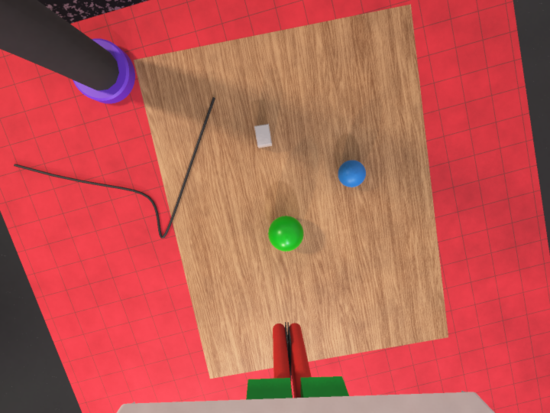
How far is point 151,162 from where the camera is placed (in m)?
0.444

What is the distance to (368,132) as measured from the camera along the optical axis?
0.438 m

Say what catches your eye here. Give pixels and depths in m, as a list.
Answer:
- ball [286, 233]: 0.402 m
- block [263, 135]: 0.407 m

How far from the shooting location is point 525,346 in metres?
0.487

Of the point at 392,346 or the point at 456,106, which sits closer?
the point at 456,106

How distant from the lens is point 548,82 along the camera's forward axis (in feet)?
3.969

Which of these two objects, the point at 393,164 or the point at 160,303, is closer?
the point at 393,164

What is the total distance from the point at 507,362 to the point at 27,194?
897 millimetres

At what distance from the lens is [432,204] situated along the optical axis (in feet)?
1.487

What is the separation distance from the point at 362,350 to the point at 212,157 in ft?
1.424

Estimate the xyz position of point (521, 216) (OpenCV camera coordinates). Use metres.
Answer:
(0.420, 0.018, 0.457)

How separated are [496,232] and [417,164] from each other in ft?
0.607

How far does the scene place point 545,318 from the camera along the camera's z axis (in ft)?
1.575

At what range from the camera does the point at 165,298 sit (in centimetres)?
47.4

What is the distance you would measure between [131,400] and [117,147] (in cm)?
46.1

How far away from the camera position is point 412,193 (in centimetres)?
45.1

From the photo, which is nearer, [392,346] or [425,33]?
[425,33]

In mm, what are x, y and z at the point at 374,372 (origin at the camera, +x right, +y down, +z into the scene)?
(184, 306, 493)
